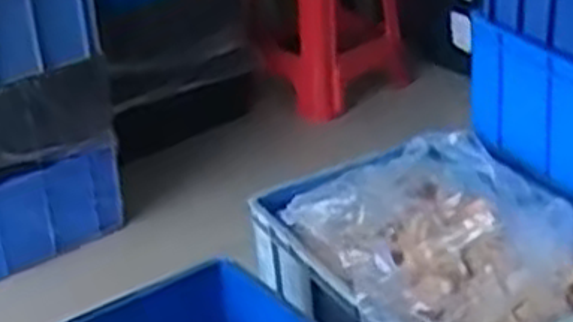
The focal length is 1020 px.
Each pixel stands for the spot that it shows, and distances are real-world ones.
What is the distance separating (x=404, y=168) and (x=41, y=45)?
0.869 m

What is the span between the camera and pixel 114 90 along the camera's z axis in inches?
107.59

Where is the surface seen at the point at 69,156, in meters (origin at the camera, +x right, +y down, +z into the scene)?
(-0.502, -0.010, 2.330)

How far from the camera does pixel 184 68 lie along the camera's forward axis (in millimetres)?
2838

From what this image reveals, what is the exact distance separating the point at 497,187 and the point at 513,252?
0.185 meters

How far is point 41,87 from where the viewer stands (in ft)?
7.328

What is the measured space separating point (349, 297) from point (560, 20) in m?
0.532

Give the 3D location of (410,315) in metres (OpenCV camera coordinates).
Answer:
(0.161, 0.201, 1.337)

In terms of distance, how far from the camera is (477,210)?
1.559 metres

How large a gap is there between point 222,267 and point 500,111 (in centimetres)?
54.2

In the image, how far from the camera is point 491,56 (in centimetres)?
173.4

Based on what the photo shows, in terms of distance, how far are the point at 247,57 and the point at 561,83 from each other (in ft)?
4.920

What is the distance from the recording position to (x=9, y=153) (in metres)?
2.195

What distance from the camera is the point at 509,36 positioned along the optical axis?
5.528 feet

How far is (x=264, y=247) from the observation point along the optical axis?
1.615 meters

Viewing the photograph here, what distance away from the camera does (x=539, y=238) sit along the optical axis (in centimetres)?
150.1

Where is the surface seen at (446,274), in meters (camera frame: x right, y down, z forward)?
(0.231, 0.164, 1.484)
